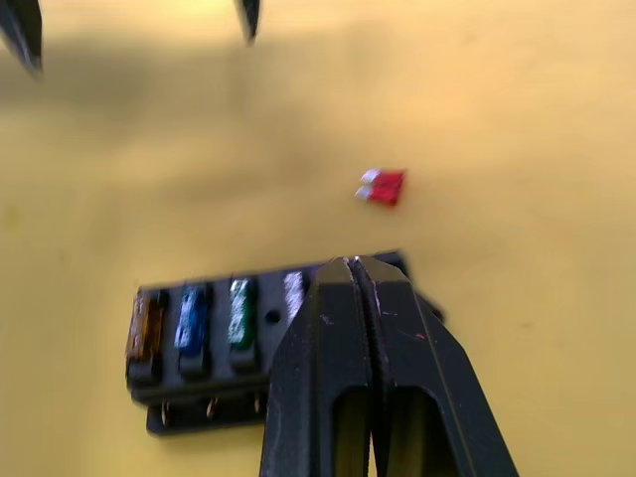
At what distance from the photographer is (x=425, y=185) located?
0.16 meters

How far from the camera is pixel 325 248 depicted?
5.96 inches

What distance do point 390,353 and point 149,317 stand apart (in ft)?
0.27

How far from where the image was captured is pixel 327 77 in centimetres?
20.9

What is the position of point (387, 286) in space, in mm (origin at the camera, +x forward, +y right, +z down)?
(75, 13, 10)

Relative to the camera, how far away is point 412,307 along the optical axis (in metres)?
0.07

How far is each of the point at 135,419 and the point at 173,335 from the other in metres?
0.03

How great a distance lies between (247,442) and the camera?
11.9 centimetres

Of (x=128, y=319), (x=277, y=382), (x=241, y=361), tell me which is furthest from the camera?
(x=128, y=319)

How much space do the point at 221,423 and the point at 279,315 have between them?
1.50 inches

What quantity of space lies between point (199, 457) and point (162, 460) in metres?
0.01

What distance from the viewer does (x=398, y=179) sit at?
164 millimetres

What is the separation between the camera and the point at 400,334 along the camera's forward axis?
65mm

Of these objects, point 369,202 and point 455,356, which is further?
point 369,202

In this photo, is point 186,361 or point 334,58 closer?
point 186,361

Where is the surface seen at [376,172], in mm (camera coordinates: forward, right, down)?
(170, 26, -27)

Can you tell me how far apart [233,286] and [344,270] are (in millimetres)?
51

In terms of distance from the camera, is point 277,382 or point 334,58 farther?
point 334,58

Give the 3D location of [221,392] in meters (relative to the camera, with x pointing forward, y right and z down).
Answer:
(0.110, -0.027, 0.045)

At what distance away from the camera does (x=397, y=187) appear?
16.2 centimetres

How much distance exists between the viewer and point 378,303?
71mm

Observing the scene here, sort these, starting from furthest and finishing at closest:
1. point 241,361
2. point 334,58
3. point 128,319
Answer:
point 334,58 > point 128,319 > point 241,361
